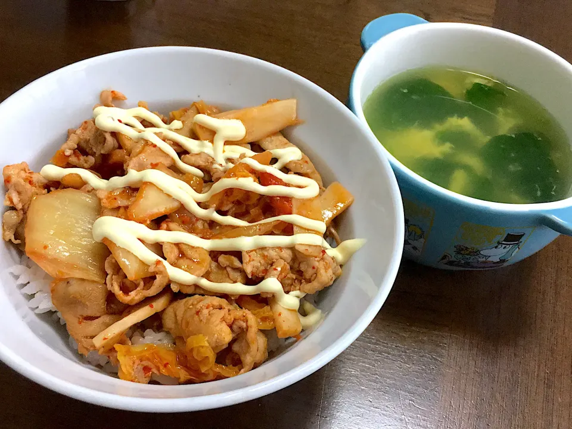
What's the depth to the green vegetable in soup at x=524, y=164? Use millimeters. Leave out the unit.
337
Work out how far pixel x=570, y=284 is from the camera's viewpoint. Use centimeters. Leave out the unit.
34.8
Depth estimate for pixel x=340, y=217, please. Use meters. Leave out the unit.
0.322
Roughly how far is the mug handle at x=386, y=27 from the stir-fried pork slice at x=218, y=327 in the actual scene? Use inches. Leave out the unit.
7.4
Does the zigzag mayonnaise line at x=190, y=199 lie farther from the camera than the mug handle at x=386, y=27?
No
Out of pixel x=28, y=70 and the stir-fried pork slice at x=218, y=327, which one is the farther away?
pixel x=28, y=70
